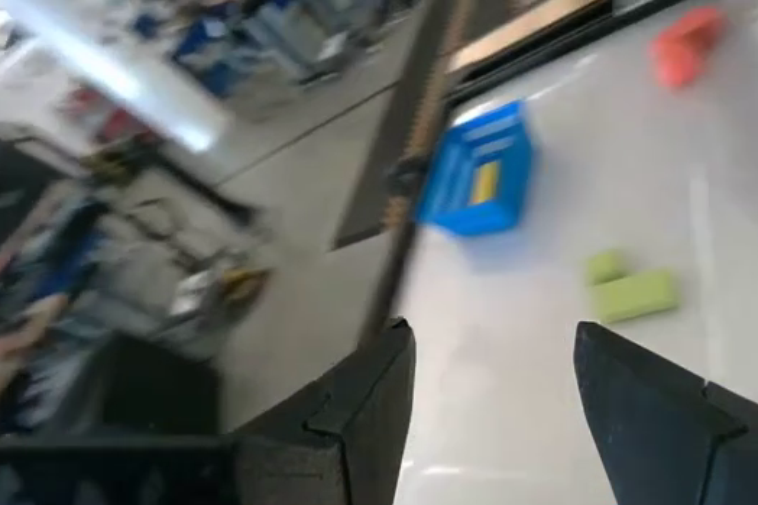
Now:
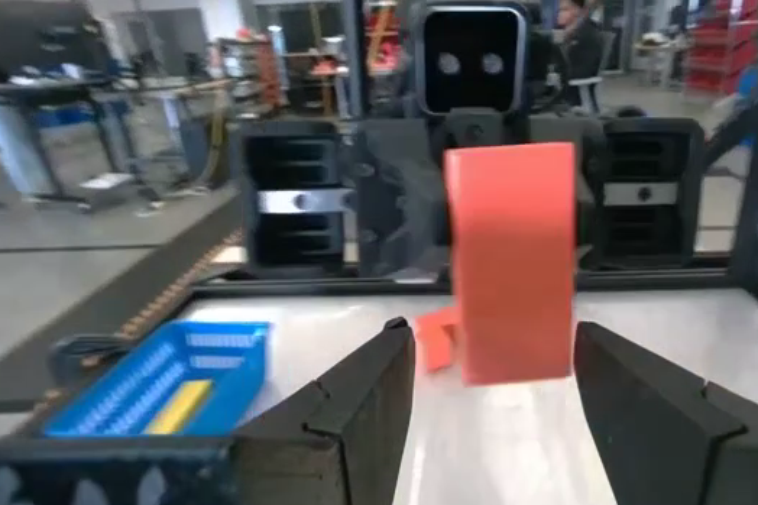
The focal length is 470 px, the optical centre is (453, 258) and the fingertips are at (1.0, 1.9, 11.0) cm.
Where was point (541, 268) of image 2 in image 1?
out of view
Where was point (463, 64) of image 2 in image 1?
out of view
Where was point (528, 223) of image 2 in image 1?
out of view
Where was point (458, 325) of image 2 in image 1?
[711, 22]
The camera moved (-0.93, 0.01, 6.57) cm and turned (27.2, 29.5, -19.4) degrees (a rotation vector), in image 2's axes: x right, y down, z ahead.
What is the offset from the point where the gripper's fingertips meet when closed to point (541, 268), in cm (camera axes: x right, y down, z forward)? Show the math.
Match in image 1: out of view, so can't triangulate
Estimated depth ~ 11.5 cm
Right of the camera = (x - centre x) * depth / focal length = (541 - 453) * 11.5 / 470 = 2.2 cm
Down from the camera = (y - centre y) * depth / focal length = (268 - 258) * 11.5 / 470 = 0.2 cm
From the fingertips = (right, down, depth) - fingertips = (2.2, 0.2, 11.5) - (1.0, 1.9, 11.0) = (1.2, -1.7, 0.5) cm
Would the fingertips close on that exact spot? maybe
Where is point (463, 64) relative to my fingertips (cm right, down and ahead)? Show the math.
Match in image 1: out of view, so can't triangulate
Estimated depth ~ 19.3 cm
Right of the camera = (x - centre x) * depth / focal length = (463 - 453) * 19.3 / 470 = 0.4 cm
Down from the camera = (y - centre y) * depth / focal length = (64 - 258) * 19.3 / 470 = -8.0 cm
From the fingertips = (right, down, depth) - fingertips = (0.4, -8.0, 19.3) - (1.0, 1.9, 11.0) = (-0.6, -9.9, 8.3) cm
Would the fingertips close on that exact spot? no
